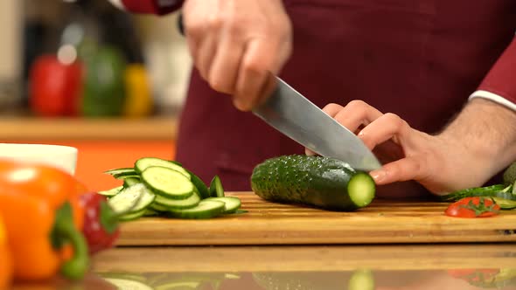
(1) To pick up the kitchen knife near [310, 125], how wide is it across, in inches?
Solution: approx. 1.7 in
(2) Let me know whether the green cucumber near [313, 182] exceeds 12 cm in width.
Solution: no
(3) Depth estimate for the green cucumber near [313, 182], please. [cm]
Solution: approx. 140.2 cm
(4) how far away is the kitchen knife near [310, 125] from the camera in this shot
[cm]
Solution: approx. 146.7 cm
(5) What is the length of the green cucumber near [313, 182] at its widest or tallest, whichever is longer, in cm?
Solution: approx. 13.1 cm
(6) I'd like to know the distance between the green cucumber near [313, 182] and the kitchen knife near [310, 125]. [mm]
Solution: approx. 89 mm
